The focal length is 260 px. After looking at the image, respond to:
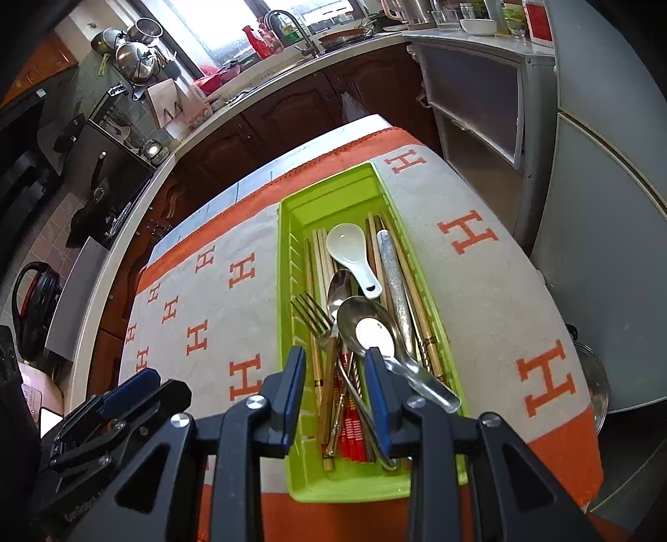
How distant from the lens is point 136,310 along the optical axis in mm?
450

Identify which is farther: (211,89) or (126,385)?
(211,89)

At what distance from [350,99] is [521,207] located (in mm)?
739

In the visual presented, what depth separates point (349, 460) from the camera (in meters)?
0.161

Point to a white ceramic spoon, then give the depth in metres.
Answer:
[350,252], 0.245 metres

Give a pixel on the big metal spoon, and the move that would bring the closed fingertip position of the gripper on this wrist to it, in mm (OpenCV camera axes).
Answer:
[369,329], offset (26, -3, 66)

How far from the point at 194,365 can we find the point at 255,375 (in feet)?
0.361

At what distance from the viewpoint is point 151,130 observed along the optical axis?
0.832 m

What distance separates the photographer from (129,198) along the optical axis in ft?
2.704

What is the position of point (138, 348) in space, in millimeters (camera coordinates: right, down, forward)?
(-379, 118, 374)

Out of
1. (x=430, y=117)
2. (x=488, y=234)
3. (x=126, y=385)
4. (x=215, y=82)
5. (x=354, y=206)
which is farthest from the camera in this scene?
(x=215, y=82)

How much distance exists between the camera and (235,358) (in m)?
0.261

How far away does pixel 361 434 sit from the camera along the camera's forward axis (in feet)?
0.543

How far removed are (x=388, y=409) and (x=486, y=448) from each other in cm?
3.6

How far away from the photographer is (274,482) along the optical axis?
0.567 feet

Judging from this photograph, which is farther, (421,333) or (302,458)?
(421,333)

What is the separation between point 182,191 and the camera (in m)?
0.879

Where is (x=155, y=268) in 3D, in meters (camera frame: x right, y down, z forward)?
(-0.421, -0.044, 0.492)

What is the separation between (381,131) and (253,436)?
1.467ft

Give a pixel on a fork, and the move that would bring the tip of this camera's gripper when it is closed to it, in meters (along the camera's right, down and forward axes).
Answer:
[315,319], offset (-0.018, -0.008, 0.097)
